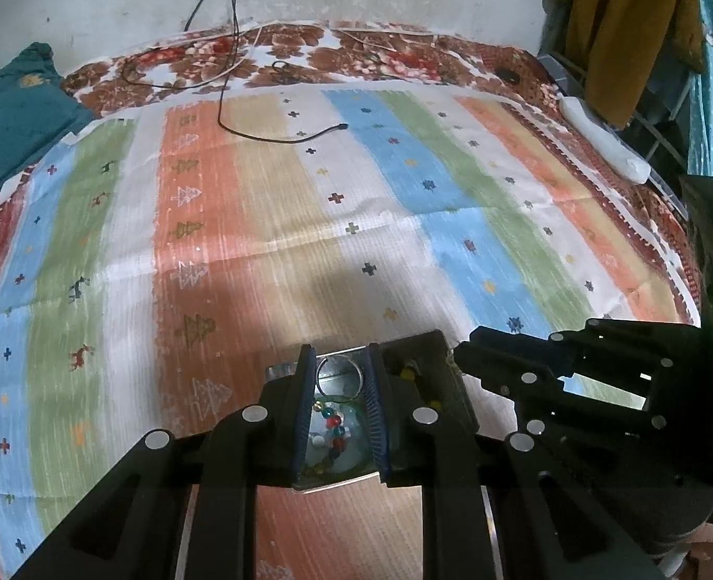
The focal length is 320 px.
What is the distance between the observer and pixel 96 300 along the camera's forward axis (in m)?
0.26

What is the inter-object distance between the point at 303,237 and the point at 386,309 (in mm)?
121

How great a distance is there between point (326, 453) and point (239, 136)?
0.45 metres

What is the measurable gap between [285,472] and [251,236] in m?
0.31

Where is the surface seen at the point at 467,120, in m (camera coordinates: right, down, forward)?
(0.251, -0.372, 0.607)

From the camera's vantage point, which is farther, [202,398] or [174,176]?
[174,176]

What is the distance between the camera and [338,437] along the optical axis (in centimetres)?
24.3

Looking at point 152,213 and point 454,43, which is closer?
point 152,213

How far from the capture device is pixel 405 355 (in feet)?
0.84

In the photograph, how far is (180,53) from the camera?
55.8cm

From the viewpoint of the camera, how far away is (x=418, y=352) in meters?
0.26

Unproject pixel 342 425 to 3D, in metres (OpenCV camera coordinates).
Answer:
(-0.010, 0.111, 0.248)

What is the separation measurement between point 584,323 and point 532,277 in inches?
4.03

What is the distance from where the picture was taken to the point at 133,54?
526 millimetres

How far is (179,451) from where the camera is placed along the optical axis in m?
0.06

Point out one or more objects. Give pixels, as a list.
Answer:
- black cable (282, 141)
- thin silver ring (340, 376)

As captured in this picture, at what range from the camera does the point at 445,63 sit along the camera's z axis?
739 mm

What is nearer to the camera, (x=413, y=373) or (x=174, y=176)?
(x=413, y=373)
